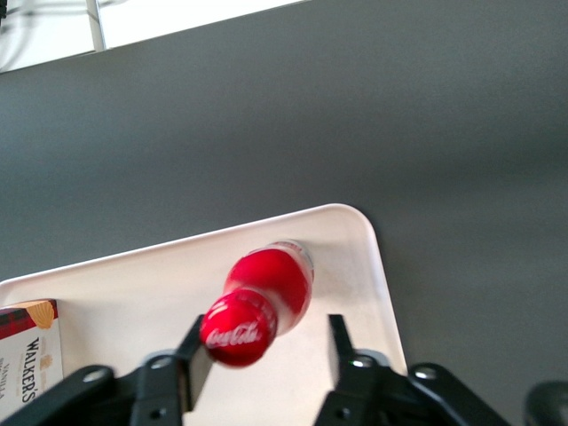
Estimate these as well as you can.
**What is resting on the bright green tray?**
The tray is off-white, not green; it holds a red-capped bottle and a box.

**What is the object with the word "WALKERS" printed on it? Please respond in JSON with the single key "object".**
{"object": "box of Walkers shortbread"}

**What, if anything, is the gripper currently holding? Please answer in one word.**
Nothing

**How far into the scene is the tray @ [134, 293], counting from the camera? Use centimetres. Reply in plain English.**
Around 31.6 cm.

